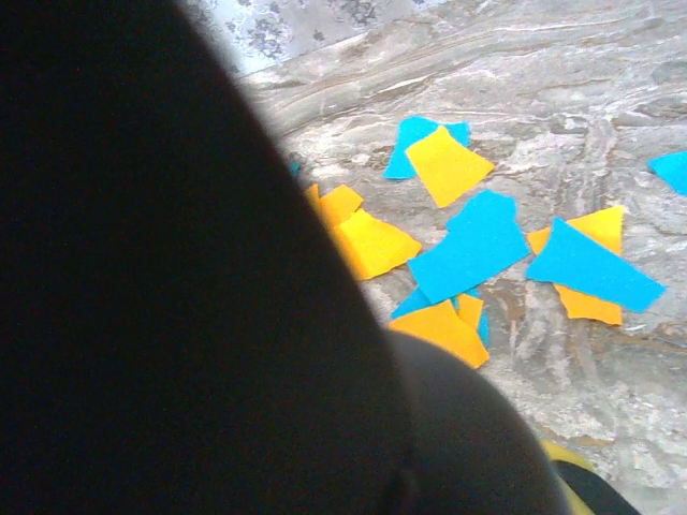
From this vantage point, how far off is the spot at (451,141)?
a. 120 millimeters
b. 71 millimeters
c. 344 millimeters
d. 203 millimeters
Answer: c.
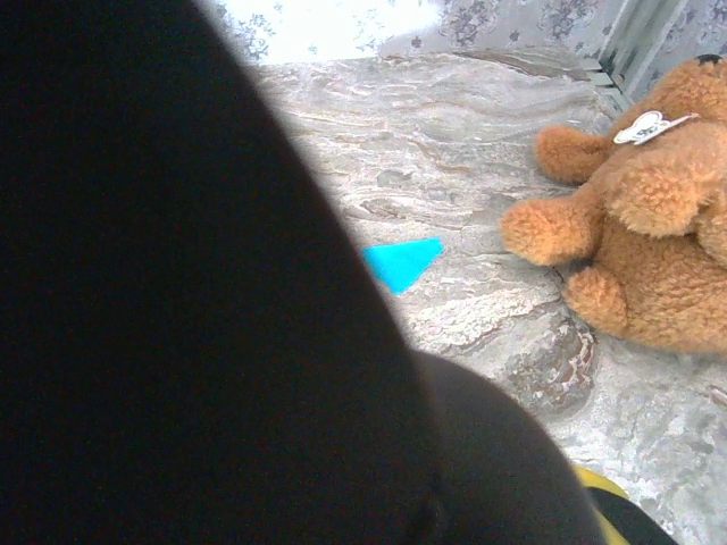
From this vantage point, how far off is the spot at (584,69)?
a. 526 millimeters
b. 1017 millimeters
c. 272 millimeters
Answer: a.
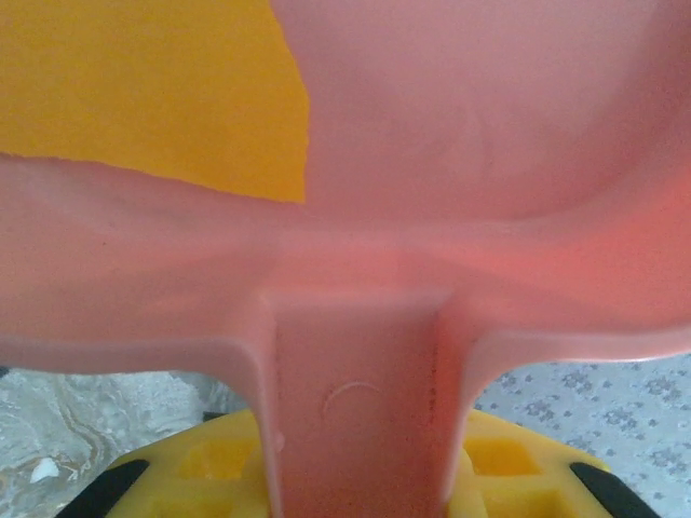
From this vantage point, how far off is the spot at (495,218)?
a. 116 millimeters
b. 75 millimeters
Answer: b.
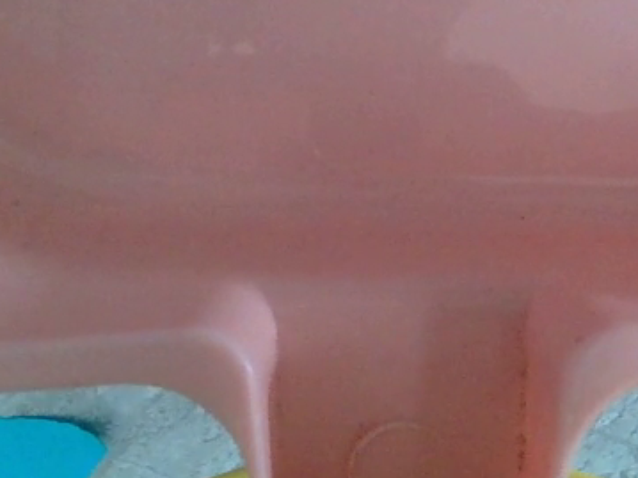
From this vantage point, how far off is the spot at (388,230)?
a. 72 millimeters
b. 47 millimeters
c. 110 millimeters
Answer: a.
